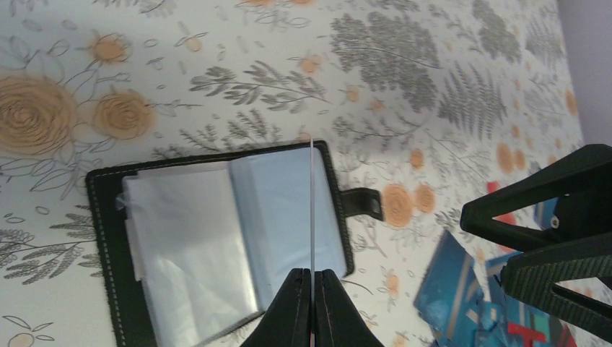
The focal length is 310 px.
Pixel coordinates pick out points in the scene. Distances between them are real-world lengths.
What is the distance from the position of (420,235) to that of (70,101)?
0.279 metres

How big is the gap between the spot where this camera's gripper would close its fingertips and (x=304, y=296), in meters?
0.018

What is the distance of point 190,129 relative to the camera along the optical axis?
192mm

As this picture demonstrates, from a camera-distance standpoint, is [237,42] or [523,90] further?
[523,90]

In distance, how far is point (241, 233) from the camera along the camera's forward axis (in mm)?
195

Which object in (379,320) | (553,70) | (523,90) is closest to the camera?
(379,320)

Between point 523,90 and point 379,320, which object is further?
point 523,90

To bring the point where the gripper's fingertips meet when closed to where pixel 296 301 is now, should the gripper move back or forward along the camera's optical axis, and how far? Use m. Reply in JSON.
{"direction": "back", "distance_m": 0.024}

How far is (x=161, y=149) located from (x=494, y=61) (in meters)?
0.440

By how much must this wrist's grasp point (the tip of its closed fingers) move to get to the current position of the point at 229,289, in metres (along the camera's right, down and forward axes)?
(-0.048, 0.034, 0.088)

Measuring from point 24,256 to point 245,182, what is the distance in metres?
0.112

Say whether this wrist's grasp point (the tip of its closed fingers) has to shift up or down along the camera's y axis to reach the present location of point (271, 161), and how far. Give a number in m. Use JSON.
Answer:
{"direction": "up", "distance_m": 0.042}

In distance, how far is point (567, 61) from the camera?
0.580 m

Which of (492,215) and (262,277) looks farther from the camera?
(262,277)

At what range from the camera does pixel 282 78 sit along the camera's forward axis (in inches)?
9.23

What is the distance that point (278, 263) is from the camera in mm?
198

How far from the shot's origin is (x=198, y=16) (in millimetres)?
206

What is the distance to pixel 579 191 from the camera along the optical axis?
0.151 metres

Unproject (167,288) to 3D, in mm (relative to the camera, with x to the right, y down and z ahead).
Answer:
(-75, 62, 167)

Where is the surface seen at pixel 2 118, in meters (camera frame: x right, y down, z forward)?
(-0.144, -0.025, 0.147)

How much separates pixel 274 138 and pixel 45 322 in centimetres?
15.7

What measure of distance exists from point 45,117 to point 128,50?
0.187ft

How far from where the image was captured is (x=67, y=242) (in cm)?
15.2

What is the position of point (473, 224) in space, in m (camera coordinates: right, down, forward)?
(0.086, 0.027, 0.160)

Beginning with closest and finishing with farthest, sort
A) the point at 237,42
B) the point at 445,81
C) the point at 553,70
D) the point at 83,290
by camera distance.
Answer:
1. the point at 83,290
2. the point at 237,42
3. the point at 445,81
4. the point at 553,70

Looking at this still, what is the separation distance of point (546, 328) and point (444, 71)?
0.342 metres

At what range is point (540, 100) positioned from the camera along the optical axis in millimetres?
487
